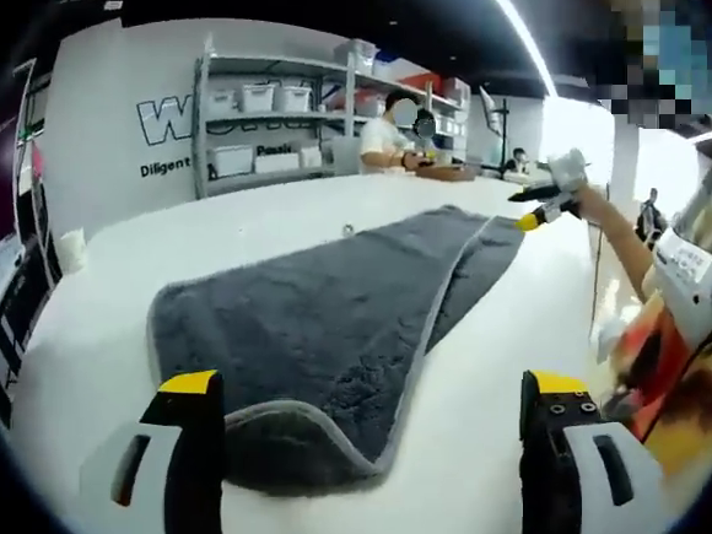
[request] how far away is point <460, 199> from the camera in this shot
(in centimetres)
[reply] 84.6 cm.
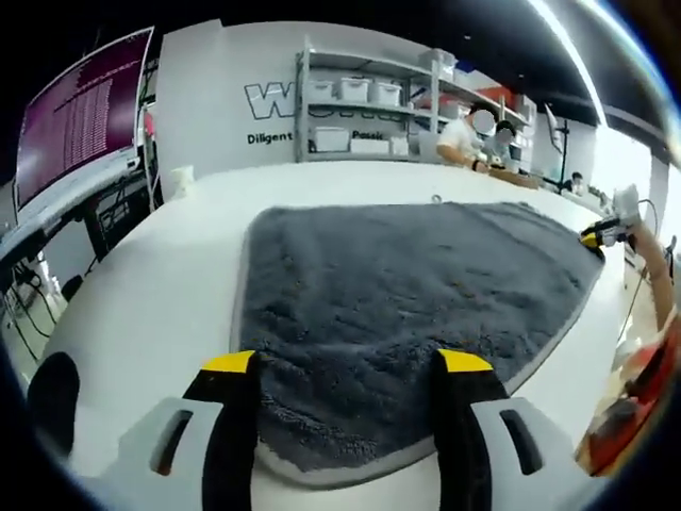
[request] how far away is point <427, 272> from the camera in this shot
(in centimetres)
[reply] 20.1 cm.
